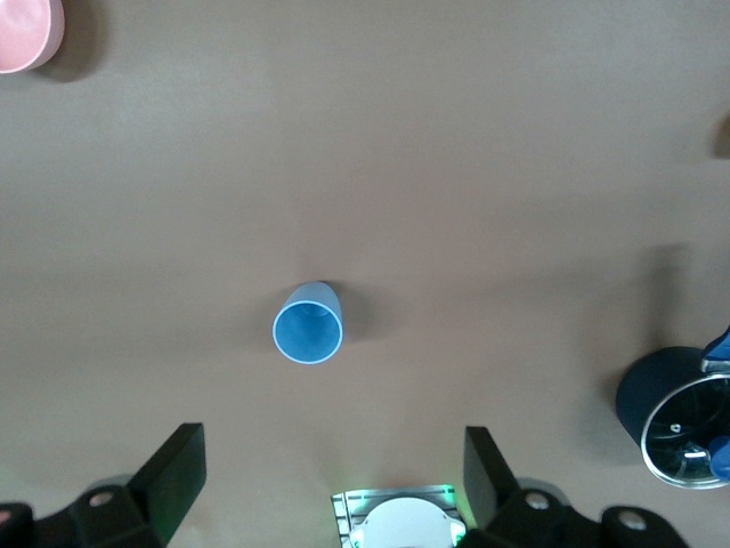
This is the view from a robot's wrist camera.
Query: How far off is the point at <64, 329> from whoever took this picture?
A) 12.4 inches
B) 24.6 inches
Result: B) 24.6 inches
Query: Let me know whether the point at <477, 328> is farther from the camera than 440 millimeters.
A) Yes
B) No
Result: A) Yes
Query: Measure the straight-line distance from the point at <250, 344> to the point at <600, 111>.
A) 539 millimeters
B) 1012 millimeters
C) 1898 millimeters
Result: A) 539 millimeters
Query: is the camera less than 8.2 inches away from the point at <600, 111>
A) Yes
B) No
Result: B) No
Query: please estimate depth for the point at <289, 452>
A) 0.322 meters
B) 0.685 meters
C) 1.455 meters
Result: B) 0.685 meters
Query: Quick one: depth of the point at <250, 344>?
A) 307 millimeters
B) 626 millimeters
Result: B) 626 millimeters
